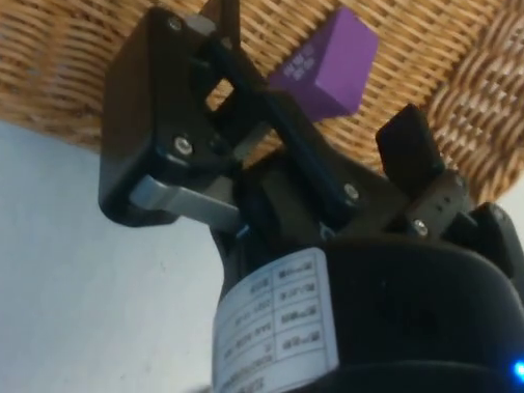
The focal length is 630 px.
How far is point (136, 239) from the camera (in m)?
0.349
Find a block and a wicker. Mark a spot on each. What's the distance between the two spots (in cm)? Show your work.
Block: pixel (330, 65), depth ≈ 27.4 cm
Wicker: pixel (44, 19), depth ≈ 25.6 cm
Difference in the image plane ≈ 12.0 cm
Depth difference = 27.4 - 25.6 = 1.8 cm
Straight-line distance = √(difference in the image plane² + depth difference²) = √(12.0² + 1.8²) = 12.1 cm
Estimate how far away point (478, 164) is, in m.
0.313
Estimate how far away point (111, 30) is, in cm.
27.2
